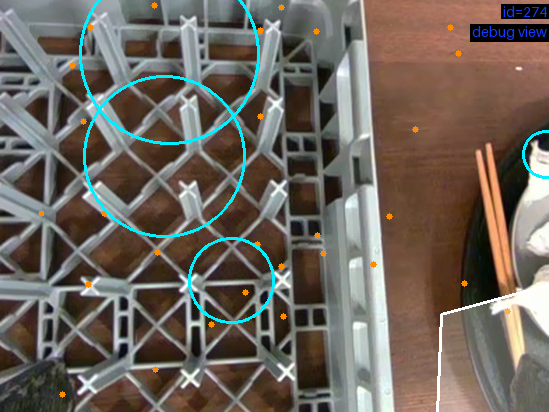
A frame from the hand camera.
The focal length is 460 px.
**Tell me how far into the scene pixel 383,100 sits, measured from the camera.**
0.398m

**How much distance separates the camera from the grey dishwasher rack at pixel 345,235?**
0.298m

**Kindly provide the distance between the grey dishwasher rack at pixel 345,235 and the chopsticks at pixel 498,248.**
0.141m

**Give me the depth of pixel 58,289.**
0.320m

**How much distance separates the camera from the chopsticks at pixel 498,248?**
0.350m

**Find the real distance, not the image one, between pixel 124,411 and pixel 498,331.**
0.296m

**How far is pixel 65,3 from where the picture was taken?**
0.341m

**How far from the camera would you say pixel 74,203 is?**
0.343m

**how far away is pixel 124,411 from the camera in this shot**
0.317m

